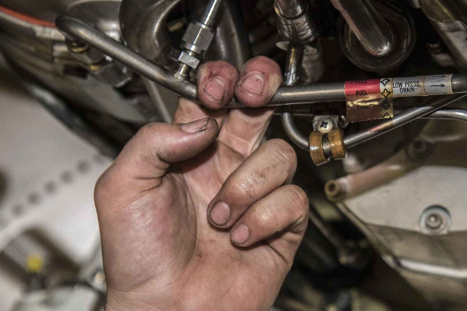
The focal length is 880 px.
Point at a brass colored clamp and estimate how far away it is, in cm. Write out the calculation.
Location: (326, 140)
Opposite edges: (326, 118), (326, 162)
Span in pixels = 162 − 118 = 44 px
True span ≈ 4.1 cm
Distance from the camera = focal length × true span / span in pixels = 880 × 4.1 / 44 = 82.0 cm
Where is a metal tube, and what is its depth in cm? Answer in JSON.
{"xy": [327, 89], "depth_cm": 79.8}
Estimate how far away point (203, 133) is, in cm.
80.8
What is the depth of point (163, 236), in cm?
85.3
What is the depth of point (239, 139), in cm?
90.2
